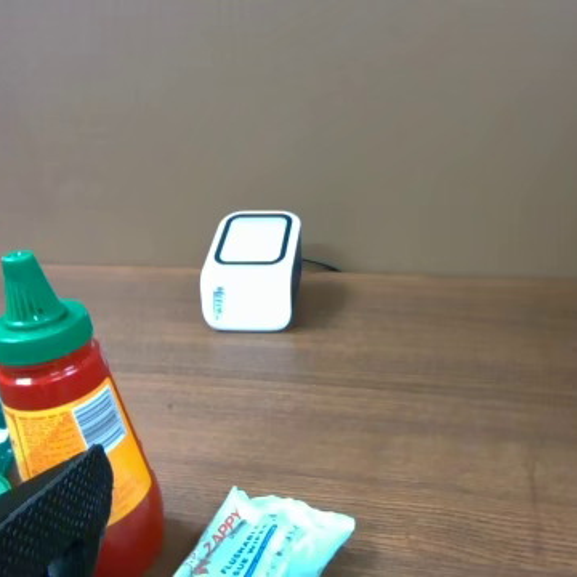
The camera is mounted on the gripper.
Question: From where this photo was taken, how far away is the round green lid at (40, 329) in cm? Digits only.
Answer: 22.0

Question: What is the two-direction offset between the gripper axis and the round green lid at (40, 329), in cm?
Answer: left: 13.8 and down: 3.7

